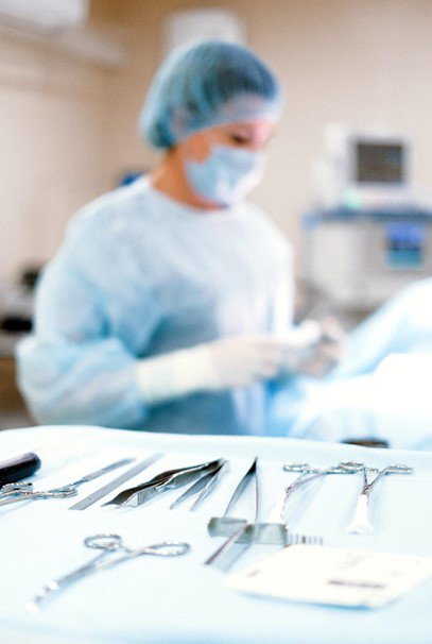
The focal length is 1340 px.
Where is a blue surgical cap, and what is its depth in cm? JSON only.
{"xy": [207, 91], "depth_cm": 222.1}
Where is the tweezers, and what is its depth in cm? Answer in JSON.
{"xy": [161, 484], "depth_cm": 148.6}
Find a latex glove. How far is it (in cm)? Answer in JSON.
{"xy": [210, 367], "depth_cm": 211.8}
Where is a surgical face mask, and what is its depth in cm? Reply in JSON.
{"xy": [225, 174], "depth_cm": 229.6}
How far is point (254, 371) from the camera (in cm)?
214.5
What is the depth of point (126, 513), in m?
1.420
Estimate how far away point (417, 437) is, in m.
1.749
